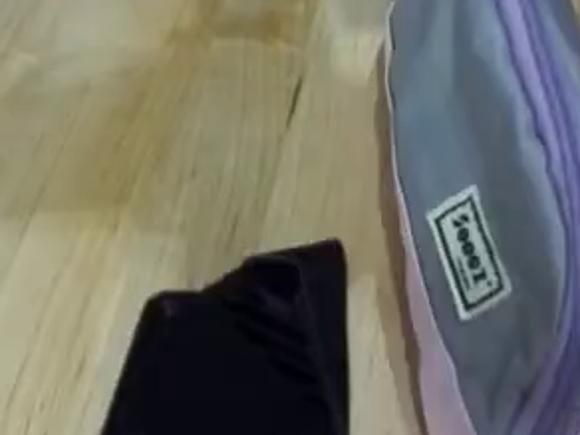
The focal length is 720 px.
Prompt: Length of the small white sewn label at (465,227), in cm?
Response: 3.8 cm

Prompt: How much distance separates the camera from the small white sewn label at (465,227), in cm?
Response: 22.8 cm

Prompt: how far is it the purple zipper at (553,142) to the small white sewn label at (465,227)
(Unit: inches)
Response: 1.5 in

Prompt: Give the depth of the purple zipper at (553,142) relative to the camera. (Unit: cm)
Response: 20.7 cm

